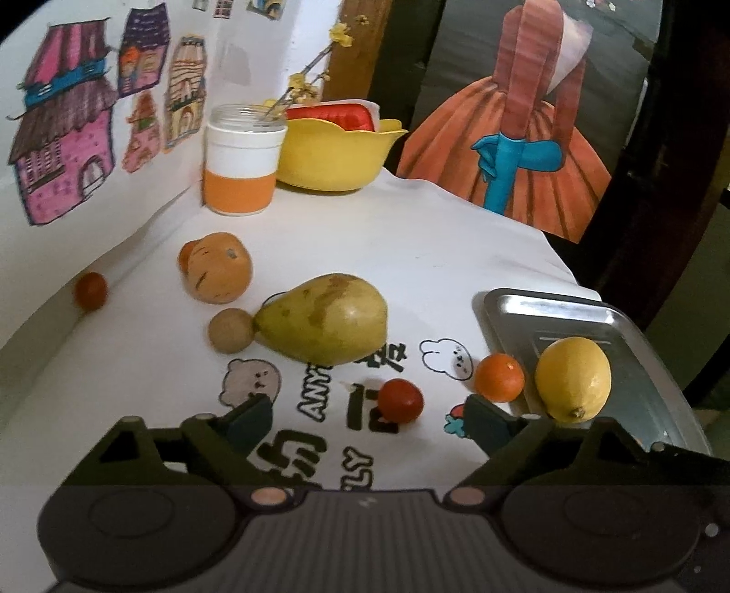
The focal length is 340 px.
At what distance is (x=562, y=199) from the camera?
78.2 centimetres

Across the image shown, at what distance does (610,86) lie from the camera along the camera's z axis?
1.820 ft

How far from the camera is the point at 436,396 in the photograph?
201 millimetres

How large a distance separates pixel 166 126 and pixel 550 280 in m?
0.432

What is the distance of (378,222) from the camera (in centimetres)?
38.3

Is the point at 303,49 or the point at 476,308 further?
the point at 303,49

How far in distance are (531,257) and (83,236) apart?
1.588 ft

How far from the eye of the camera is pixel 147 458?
0.065 metres

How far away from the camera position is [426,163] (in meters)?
0.749

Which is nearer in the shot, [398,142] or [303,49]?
[303,49]

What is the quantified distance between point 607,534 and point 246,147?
33.9 cm

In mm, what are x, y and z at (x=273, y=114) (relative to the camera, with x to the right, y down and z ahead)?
(-95, -203, 288)

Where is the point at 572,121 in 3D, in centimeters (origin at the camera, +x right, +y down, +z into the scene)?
(52.1, -49.8, 63.9)

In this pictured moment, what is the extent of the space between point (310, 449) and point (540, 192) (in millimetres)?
884

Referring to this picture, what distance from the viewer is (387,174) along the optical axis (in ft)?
1.749

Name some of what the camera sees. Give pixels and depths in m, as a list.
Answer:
- small red fruit [400,401]: 0.170 m
- lemon [573,379]: 0.178 m
- pear [327,317]: 0.169 m
- metal tray [589,314]: 0.308 m
- white cloth [411,237]: 0.372 m

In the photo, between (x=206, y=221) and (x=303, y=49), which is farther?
(x=303, y=49)

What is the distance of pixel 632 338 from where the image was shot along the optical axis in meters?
0.287
